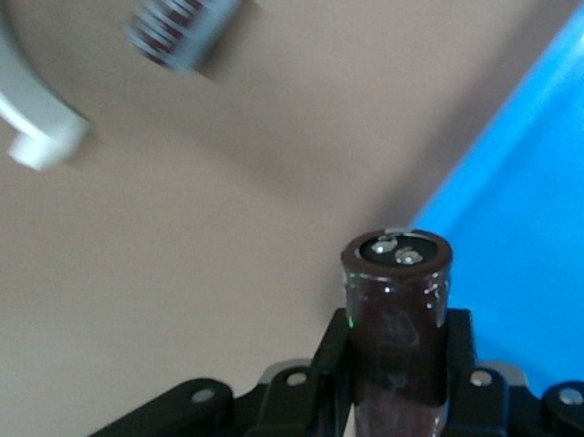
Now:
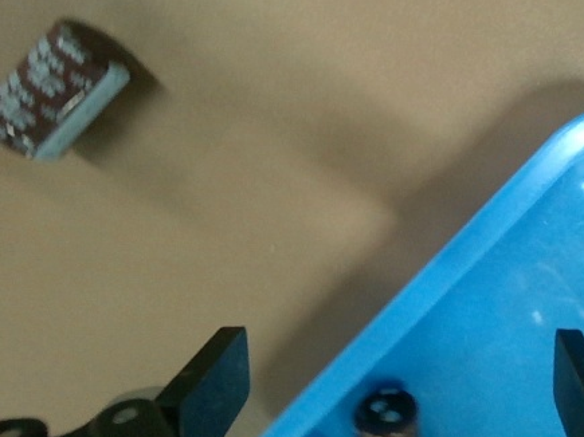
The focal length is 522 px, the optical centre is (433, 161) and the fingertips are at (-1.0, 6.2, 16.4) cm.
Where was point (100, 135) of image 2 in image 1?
[217, 50]
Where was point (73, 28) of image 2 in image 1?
out of view
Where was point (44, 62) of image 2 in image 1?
out of view
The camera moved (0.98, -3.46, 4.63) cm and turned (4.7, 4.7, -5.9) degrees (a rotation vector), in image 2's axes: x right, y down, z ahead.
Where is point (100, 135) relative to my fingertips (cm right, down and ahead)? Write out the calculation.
In image 1: (217, 50)
Lens distortion: small
With the camera's turn undone = (217, 50) rotated by (-4.7, -4.7, 5.9) degrees = (180, 67)
Disparity in x = 180 - 100 = 80 px
Pixels from centre = 180 - 433 = -253 px
Depth = (focal length * move right - pixels from centre * move ahead) / disparity = (522 * 0.98 - (-253) * 4.63) / 80 = (511.56 - (-1171.39)) / 80 = 1682.95 / 80 = 21.0 cm
Right of the camera ~ -13.6 cm
Down from the camera ~ -1.1 cm
Offset = (right, down, depth) - fingertips = (-13.6, -1.1, 21.0) - (-1.0, 6.2, 16.4) = (-12.6, -7.3, 4.6) cm
Between the fingers? no
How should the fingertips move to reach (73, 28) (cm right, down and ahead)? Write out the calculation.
In image 1: out of view, so can't triangulate
Estimated depth ~ 18.1 cm
Right of the camera ~ -12.7 cm
Down from the camera ~ -4.7 cm
Offset = (right, down, depth) - fingertips = (-12.7, -4.7, 18.1) - (-1.0, 6.2, 16.4) = (-11.7, -10.9, 1.7) cm
Between the fingers? no
